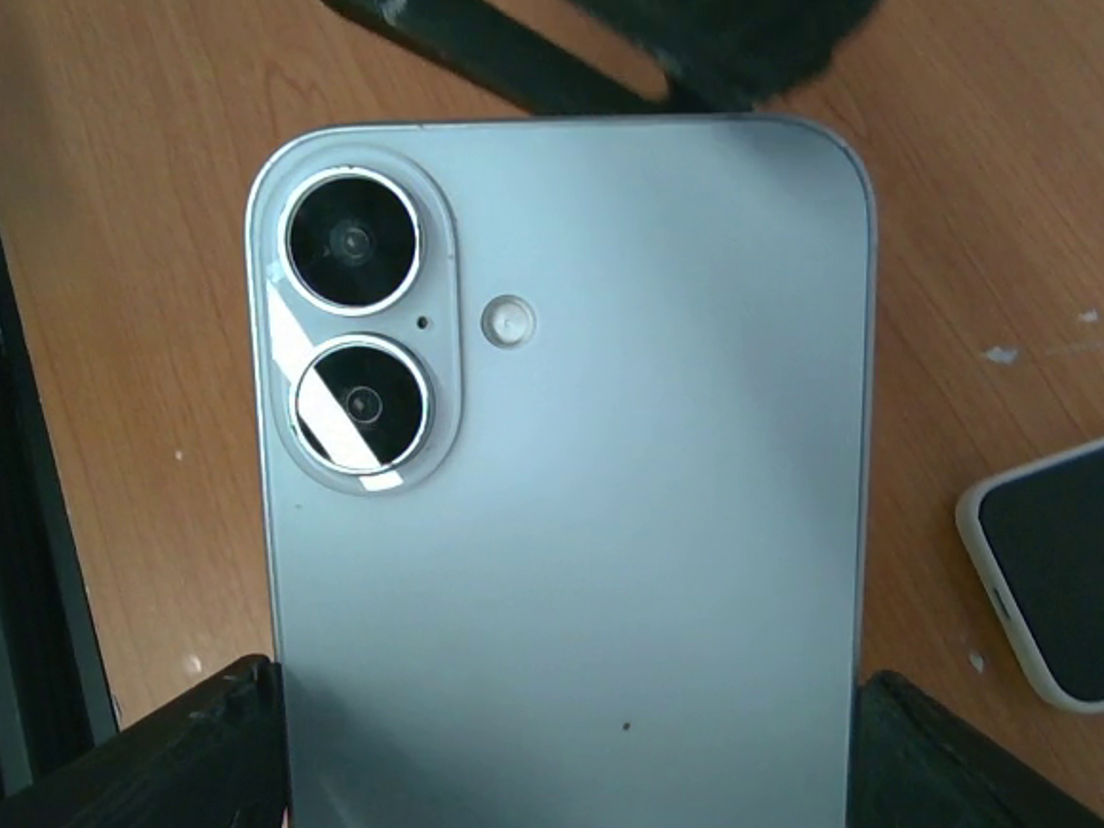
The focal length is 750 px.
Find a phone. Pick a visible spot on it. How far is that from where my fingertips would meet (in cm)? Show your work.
Where the fingertips would meet: pixel (570, 693), depth ≈ 9.6 cm
Phone: pixel (566, 349), depth ≈ 8.4 cm
Forward = object depth − fingertip depth = 8.4 − 9.6 = -1.2 cm
Right of the fingertips ≈ -0.1 cm
Down from the fingertips ≈ -4.3 cm
Straight-line distance = √(forward² + right² + down²) = √((-1.2)² + (-0.1)² + (-4.3)²) = 4.5 cm
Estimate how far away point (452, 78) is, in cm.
30.3
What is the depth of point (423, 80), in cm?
30.3
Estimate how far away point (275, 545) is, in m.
0.088
